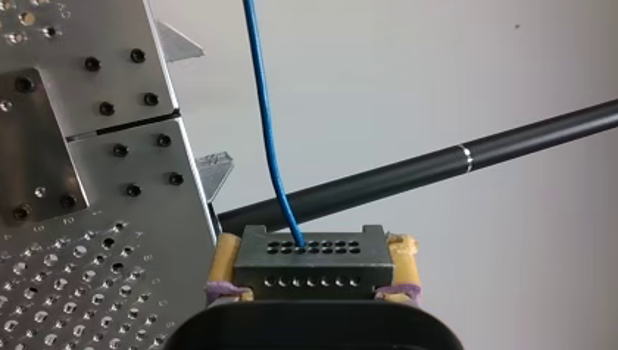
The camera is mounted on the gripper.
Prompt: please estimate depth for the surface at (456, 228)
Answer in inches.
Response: I'd say 47.9 in.

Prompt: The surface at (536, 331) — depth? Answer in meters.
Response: Looks like 1.375 m.

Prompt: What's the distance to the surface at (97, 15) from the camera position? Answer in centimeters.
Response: Somewhere near 29.9 cm.

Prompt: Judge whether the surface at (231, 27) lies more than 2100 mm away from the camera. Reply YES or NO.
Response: NO.

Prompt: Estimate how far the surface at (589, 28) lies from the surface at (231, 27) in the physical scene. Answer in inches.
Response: 39.6 in

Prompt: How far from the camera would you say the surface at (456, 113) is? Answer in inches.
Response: That's 45.8 in.

